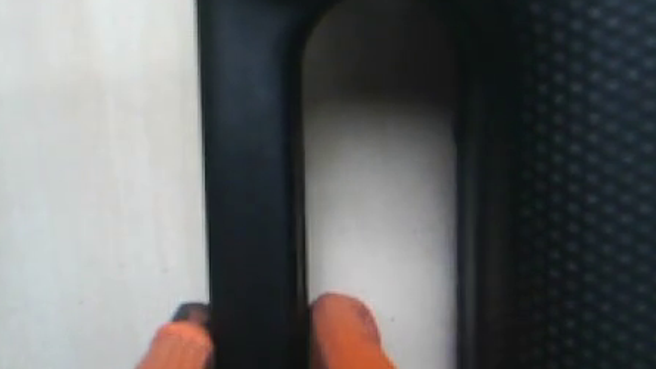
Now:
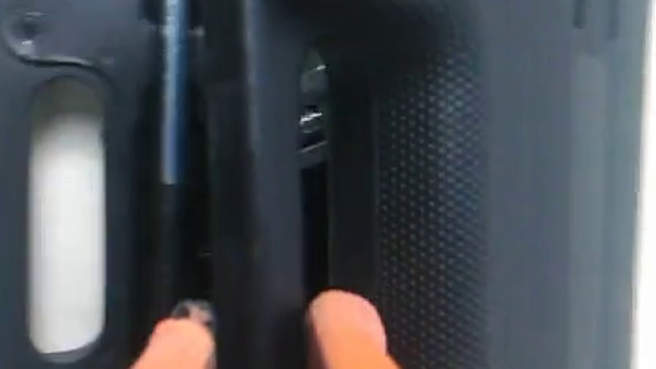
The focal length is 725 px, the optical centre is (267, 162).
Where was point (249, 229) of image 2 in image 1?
moved
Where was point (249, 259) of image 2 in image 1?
moved
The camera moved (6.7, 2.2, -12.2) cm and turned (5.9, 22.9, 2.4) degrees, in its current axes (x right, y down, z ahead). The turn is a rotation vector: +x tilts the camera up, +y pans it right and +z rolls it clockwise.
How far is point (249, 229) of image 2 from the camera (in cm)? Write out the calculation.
In image 1: it moved, so can't triangulate
Estimated depth ≈ 10.9 cm
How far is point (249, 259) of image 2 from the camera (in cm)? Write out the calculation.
In image 1: it moved, so can't triangulate
Estimated depth ≈ 10.8 cm
